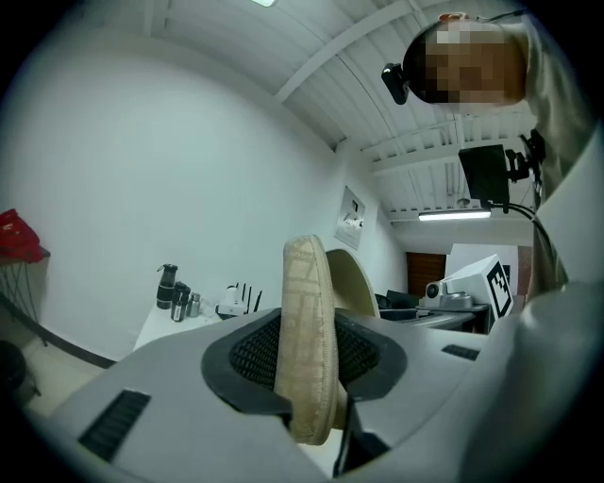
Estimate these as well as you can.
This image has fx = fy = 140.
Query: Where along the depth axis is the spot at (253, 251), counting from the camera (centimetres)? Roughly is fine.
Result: approx. 108 centimetres
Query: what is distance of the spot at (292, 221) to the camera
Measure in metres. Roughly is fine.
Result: approx. 1.30 metres
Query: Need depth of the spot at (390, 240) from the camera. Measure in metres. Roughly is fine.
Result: approx. 3.18 metres
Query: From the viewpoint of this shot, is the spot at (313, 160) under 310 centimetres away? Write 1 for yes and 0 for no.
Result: 1
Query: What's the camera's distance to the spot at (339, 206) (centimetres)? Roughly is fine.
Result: approx. 138 centimetres
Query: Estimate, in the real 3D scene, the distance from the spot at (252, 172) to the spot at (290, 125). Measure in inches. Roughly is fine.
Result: approx. 28 inches
